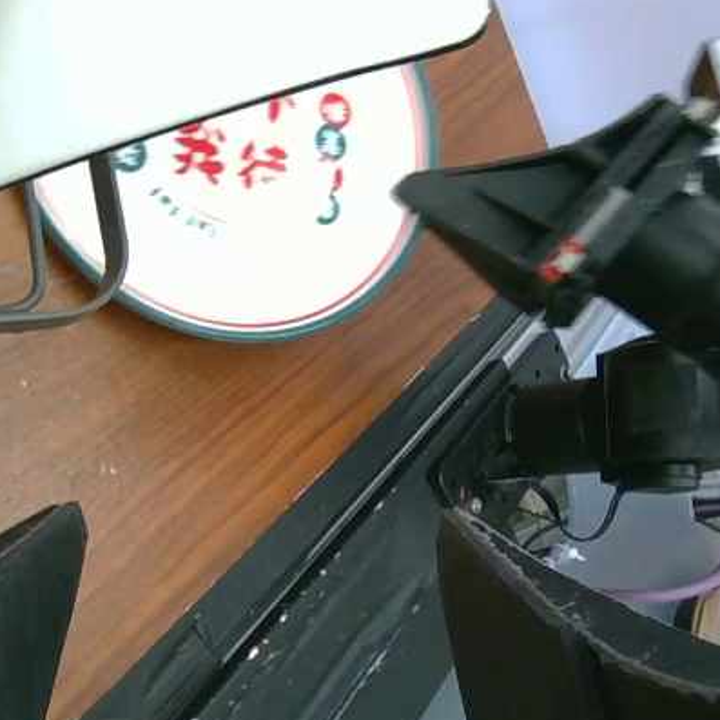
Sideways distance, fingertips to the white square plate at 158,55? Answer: 0.6 in to the left
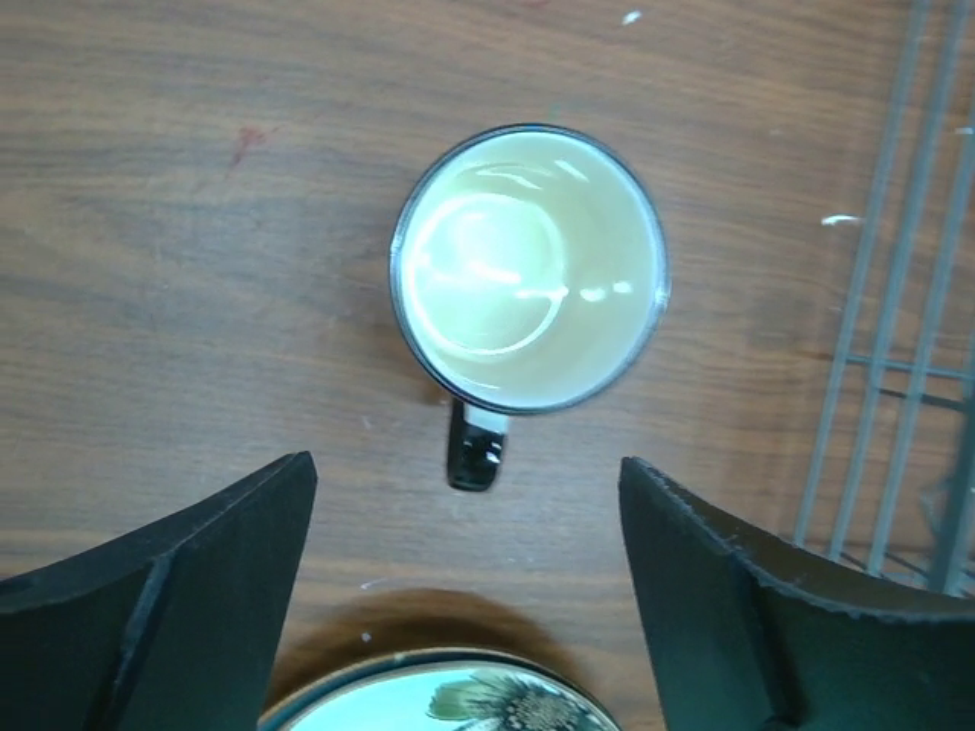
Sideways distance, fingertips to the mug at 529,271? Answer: 0.9 in to the right
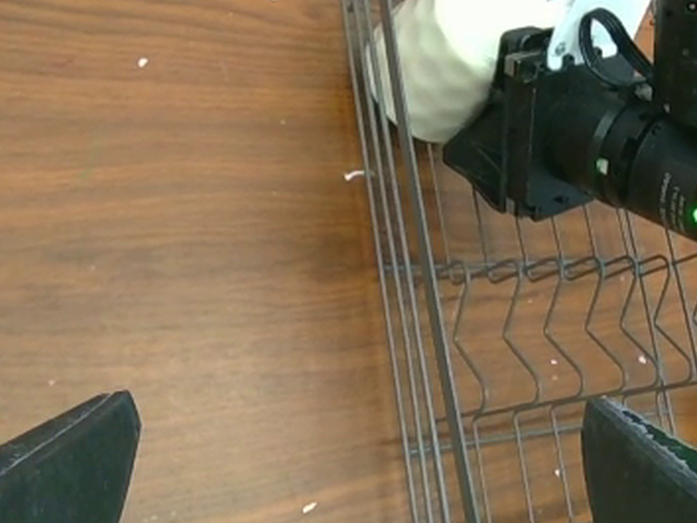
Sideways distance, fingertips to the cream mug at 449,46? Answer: 1.5 in to the right
